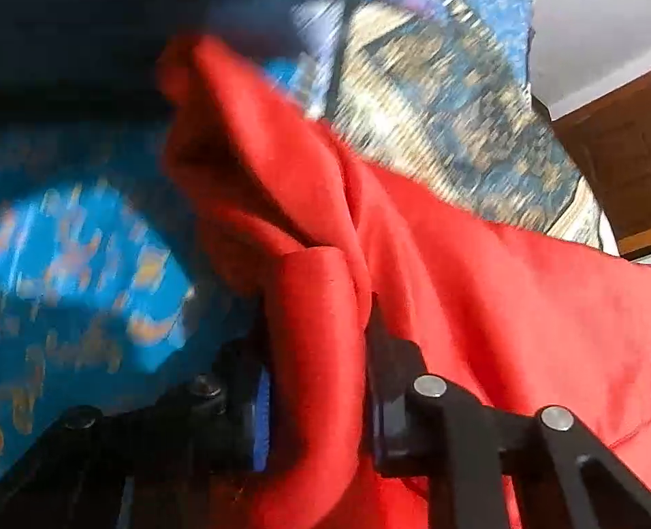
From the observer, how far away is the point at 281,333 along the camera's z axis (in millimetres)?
93

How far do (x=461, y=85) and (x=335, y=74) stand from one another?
73mm

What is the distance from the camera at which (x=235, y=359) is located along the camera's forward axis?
0.089m

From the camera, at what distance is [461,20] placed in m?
0.239

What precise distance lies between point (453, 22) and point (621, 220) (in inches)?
76.24

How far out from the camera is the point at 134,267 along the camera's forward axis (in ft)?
0.492

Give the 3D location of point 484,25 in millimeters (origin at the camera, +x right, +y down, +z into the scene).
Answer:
(125, -179, 267)

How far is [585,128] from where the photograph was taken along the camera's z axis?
183.6 centimetres

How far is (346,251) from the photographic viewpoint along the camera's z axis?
0.102 meters

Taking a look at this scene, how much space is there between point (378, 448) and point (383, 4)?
0.224 m

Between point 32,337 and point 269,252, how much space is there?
0.104 metres

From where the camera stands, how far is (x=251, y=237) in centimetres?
10.6

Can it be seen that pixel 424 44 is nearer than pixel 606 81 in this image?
Yes

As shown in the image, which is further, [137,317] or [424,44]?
[424,44]

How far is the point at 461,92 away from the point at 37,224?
0.220 meters

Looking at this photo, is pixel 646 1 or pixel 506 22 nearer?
pixel 506 22

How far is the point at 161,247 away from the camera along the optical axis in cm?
15.5

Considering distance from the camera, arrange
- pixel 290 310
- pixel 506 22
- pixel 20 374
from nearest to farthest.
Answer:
pixel 290 310 → pixel 20 374 → pixel 506 22

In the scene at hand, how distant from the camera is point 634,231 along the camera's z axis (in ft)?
5.144

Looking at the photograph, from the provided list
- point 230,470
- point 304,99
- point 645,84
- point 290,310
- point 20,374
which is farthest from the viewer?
point 645,84

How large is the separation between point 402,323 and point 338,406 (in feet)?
0.113

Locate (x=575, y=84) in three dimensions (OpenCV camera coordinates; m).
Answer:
(1.344, -0.905, 1.786)

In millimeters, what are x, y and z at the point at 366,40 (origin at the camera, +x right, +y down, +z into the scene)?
(23, -118, 199)
